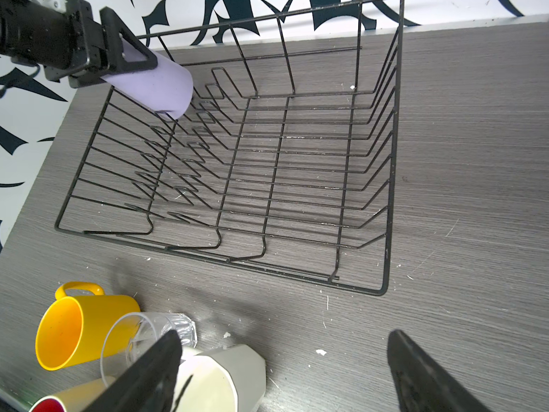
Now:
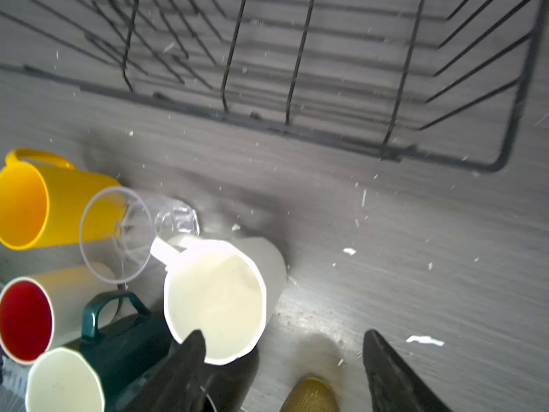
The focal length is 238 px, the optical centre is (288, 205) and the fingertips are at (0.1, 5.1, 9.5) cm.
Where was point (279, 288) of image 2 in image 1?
[257, 397]
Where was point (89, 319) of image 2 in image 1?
out of view
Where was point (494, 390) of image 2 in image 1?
out of view
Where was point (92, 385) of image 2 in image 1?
out of view
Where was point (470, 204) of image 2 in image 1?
[411, 304]
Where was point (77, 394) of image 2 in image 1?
out of view
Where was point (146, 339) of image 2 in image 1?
out of view
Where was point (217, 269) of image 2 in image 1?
[205, 381]
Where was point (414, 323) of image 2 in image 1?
out of view
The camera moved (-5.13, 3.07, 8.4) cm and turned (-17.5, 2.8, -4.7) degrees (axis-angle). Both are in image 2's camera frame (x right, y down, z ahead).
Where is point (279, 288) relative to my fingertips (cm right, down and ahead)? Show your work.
Match in image 1: (257, 397)
Lens distortion: small
Without the rotation = (257, 397) rotated by (17.5, -2.8, 4.7) degrees = (241, 296)
Disparity in x = 241 - 279 = -38 px
Pixels from centre = 241 - 288 = -47 px
Depth = (focal length * move right - pixels from centre * move ahead) / disparity = (238 * (-5.13) - (-47) * 8.4) / (-38) = (-1220.94 - (-394.8)) / (-38) = -826.14 / (-38) = 21.7 cm
Right of the camera ~ -0.7 cm
Down from the camera ~ 7.1 cm
Offset = (right, down, depth) - fingertips = (-0.7, 7.1, 21.7) - (0.1, 5.1, 9.5) = (-0.8, 2.0, 12.2) cm
Would closing now pinch that exact spot? no
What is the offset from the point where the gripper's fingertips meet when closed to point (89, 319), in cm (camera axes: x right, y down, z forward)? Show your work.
Match in image 1: out of view, so can't triangulate
Depth by eye ~ 21.4 cm
Right of the camera ~ -17.8 cm
Down from the camera ~ 9.6 cm
Offset = (right, down, depth) - fingertips = (-17.8, 9.6, 21.4) - (0.1, 5.1, 9.5) = (-17.9, 4.5, 11.9) cm
Would closing now pinch that exact spot? no
